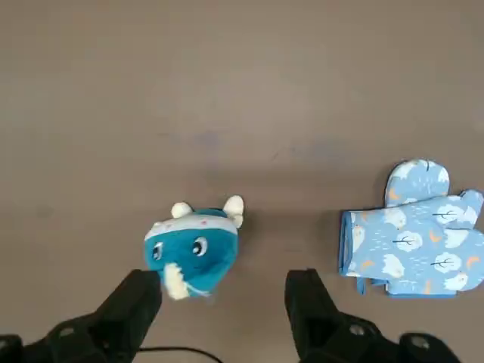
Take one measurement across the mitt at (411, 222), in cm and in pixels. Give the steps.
Actual span ~ 26.3 cm
Opposite edges: (411, 160), (411, 298)
Span in the image = 298 - 160 = 138 px
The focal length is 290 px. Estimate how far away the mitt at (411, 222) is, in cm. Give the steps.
Depth = focal length * actual span / span in the image = 290 * 26.3 / 138 = 55.3 cm
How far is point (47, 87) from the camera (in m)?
0.536
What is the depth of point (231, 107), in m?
0.527
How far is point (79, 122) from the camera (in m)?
0.544
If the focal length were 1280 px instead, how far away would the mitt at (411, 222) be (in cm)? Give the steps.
Depth = focal length * actual span / span in the image = 1280 * 26.3 / 138 = 243.9 cm
